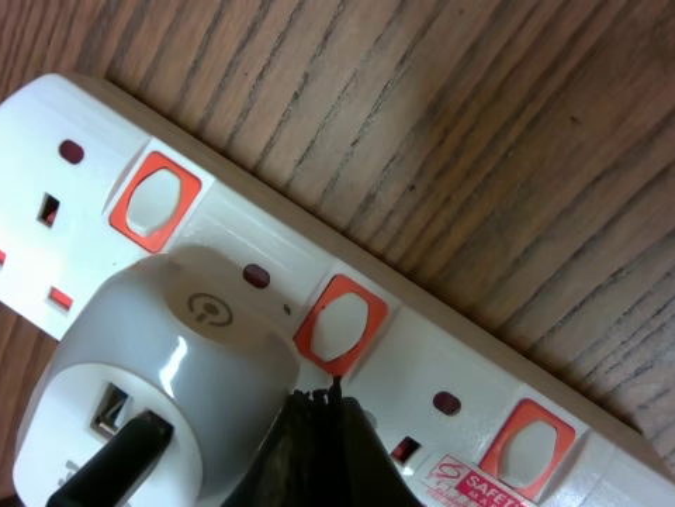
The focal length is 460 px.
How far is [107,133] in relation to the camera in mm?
109

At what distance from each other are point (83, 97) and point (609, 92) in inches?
4.91

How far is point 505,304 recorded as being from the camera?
124mm

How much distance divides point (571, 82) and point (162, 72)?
105mm

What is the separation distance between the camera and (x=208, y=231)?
0.109 m

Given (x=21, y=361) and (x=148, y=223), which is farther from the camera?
(x=21, y=361)

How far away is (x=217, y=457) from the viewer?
83 mm

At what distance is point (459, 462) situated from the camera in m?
0.111

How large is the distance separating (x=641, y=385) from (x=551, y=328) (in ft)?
0.094

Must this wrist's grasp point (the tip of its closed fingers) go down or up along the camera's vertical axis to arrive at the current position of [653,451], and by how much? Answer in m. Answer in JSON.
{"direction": "down", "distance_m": 0.018}

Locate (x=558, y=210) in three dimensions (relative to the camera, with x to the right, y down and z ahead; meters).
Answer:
(0.055, -0.011, 0.114)

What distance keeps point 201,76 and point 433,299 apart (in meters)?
0.087

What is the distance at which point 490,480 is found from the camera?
0.111 metres

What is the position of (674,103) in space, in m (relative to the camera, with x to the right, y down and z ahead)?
(0.076, -0.034, 0.103)

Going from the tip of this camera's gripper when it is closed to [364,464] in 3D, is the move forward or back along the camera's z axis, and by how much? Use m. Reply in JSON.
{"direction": "back", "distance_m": 0.031}

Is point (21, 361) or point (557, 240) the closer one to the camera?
point (557, 240)

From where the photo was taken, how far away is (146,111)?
0.397 ft

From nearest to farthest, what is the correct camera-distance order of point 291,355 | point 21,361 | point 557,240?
1. point 291,355
2. point 557,240
3. point 21,361

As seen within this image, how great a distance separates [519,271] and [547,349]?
0.024 metres

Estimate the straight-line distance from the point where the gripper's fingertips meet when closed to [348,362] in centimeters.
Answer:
1.7

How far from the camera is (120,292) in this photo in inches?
3.31

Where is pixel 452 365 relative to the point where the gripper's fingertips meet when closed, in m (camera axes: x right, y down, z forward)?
(0.028, -0.008, 0.013)

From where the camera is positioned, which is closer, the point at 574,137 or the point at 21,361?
the point at 574,137

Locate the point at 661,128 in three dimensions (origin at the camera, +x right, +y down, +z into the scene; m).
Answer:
(0.075, -0.029, 0.105)

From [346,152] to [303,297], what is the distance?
0.132 ft

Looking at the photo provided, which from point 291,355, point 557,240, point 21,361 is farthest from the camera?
point 21,361

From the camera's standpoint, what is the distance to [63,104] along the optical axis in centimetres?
10.9
